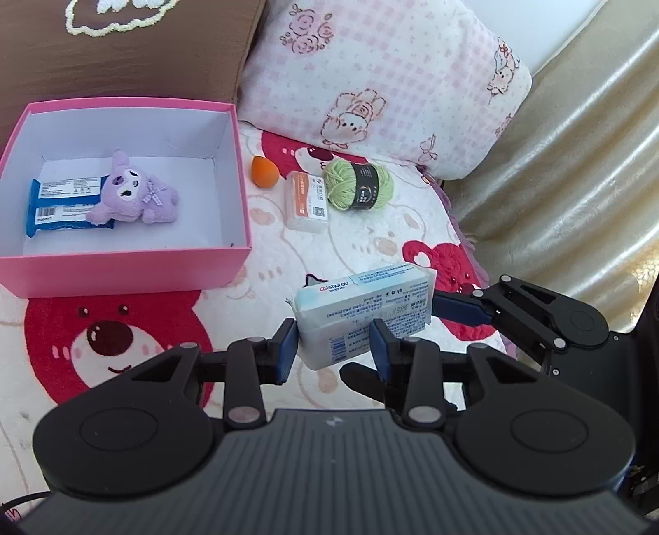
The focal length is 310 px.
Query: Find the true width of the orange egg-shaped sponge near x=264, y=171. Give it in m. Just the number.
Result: 0.041
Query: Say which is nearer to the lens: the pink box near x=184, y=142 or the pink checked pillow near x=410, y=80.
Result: pink box
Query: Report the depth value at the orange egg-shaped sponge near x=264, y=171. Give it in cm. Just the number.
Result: 43.0
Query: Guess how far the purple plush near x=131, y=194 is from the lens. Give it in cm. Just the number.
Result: 29.5
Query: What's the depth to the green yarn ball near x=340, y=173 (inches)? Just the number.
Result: 18.1
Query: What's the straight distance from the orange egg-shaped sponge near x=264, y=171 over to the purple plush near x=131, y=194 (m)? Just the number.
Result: 0.195
